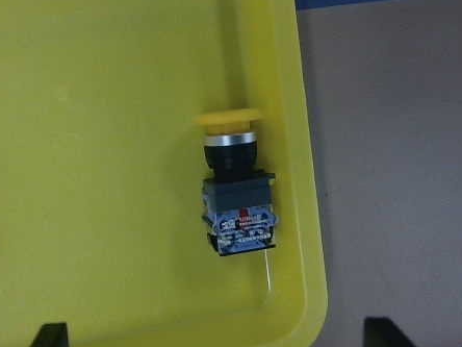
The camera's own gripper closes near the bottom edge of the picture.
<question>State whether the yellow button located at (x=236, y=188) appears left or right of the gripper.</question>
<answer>Right.</answer>
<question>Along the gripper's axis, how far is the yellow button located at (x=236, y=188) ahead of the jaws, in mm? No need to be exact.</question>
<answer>103 mm.</answer>
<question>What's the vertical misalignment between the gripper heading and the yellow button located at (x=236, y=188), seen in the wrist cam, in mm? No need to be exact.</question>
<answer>30 mm up.</answer>
